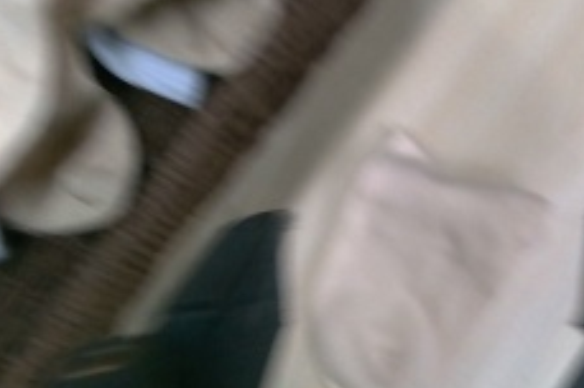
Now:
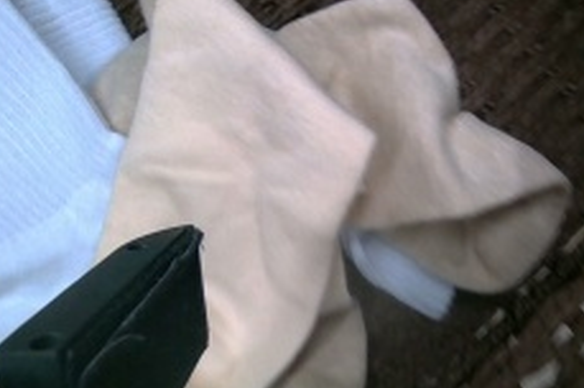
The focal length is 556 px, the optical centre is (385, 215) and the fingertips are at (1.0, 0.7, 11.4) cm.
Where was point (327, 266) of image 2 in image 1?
[40, 36]
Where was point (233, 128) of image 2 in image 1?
out of view
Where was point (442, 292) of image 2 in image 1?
[191, 79]
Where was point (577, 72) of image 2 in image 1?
out of view
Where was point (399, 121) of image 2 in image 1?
out of view
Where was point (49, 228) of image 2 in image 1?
out of view
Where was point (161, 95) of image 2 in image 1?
out of view
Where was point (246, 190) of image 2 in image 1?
out of view
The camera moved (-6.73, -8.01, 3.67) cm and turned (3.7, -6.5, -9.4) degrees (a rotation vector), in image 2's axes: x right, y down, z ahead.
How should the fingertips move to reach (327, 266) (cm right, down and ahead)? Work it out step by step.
Same point in image 1: (40, 36)
Lens distortion: small
With the camera's turn undone = (40, 36) rotated by (-3.7, 6.5, 9.4) degrees = (155, 39)
Parallax in y = 39 - 266 = -227 px
Pixels from centre = 39 - 215 = -176 px
Depth = (focal length × move down - pixels from centre × move ahead) / parallax = (556 × (-8.01) - (-176) × 3.67) / (-227) = (-4453.56 - (-645.92)) / (-227) = -3807.64 / (-227) = 16.8 cm
Right of the camera = (x - centre x) × depth / focal length = (327 - 385) × 16.8 / 556 = -1.8 cm
Down from the camera = (y - centre y) × depth / focal length = (266 - 215) × 16.8 / 556 = 1.5 cm
Offset = (right, down, depth) - fingertips = (-1.8, 1.5, 16.8) - (1.0, 0.7, 11.4) = (-2.8, 0.8, 5.4) cm
Between the fingers? no
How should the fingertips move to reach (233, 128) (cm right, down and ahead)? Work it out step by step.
Same point in image 1: out of view, so can't triangulate
Estimated depth ≈ 16.9 cm
Right of the camera = (x - centre x) × depth / focal length = (233 - 385) × 16.9 / 556 = -4.6 cm
Down from the camera = (y - centre y) × depth / focal length = (128 - 215) × 16.9 / 556 = -2.6 cm
Offset = (right, down, depth) - fingertips = (-4.6, -2.6, 16.9) - (1.0, 0.7, 11.4) = (-5.6, -3.3, 5.5) cm
Between the fingers? no
